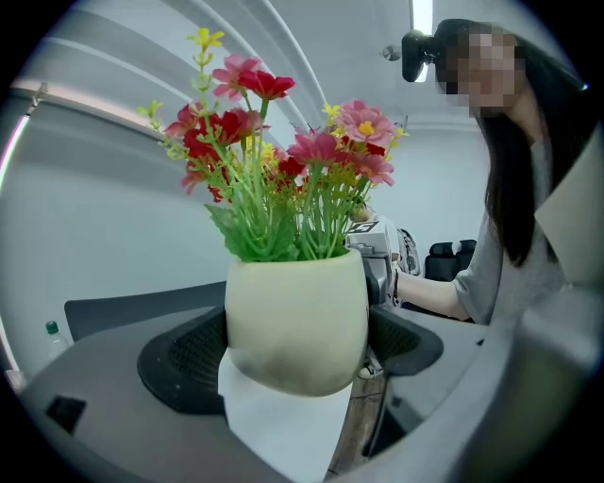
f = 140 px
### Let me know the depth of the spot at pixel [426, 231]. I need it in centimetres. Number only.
148.5

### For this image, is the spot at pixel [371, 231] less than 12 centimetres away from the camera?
no

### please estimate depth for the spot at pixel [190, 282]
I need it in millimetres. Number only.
627

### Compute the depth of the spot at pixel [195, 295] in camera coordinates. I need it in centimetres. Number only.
44.7

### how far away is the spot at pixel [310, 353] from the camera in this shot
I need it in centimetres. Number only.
6.3

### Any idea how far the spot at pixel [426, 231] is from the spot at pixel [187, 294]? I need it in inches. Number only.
89.9

